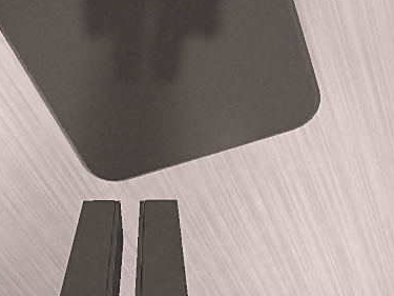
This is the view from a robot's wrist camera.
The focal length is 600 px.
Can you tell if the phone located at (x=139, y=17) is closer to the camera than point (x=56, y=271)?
Yes.
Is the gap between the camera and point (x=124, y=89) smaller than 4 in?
No.
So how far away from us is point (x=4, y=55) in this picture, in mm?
That's 167 mm.
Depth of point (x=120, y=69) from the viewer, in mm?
Maybe 161 mm.
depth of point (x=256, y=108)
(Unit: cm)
About 17.0 cm from the camera.
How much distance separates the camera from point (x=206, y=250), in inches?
Point (x=206, y=250) sits about 8.5 in away.
